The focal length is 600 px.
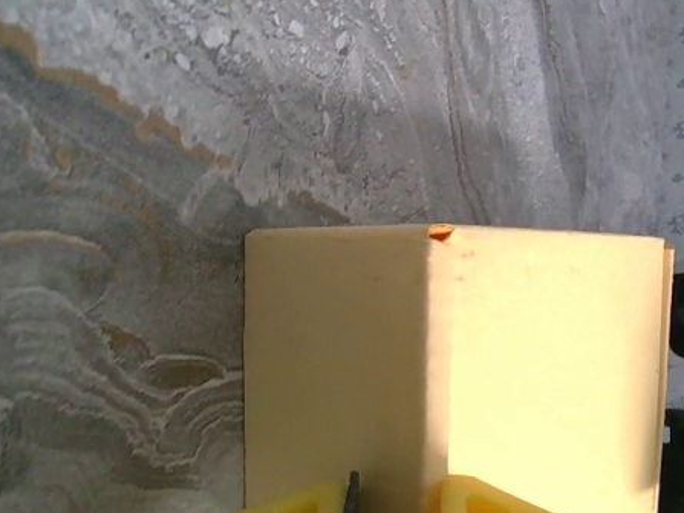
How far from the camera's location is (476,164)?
7.90 inches

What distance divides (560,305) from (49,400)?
9.8 centimetres

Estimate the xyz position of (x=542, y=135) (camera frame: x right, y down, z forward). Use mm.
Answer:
(89, -53, 264)

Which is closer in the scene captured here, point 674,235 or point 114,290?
point 114,290

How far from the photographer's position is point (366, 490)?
0.090 m

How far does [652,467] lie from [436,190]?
11.7 cm

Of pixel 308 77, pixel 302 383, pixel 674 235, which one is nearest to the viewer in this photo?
pixel 302 383

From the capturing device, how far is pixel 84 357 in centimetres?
8.4

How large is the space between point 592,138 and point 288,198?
0.289 metres

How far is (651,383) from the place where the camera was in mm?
181

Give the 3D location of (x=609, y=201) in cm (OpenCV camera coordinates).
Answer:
(18.5, -3.8, 40.7)

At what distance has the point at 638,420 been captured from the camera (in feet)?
0.571

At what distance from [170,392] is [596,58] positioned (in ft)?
1.115

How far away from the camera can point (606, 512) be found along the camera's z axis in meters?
0.157

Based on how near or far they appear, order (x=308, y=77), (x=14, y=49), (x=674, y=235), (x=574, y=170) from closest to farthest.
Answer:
(x=14, y=49) → (x=308, y=77) → (x=574, y=170) → (x=674, y=235)

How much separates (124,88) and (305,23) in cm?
4.7

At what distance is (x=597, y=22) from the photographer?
0.350m

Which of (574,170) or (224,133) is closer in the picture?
(224,133)

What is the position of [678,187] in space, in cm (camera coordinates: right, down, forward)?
(40.1, -8.2, 69.4)

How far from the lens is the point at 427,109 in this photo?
6.65 inches

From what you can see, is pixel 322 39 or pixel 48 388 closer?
pixel 48 388

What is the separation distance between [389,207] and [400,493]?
0.083m

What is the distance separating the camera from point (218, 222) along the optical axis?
104 mm
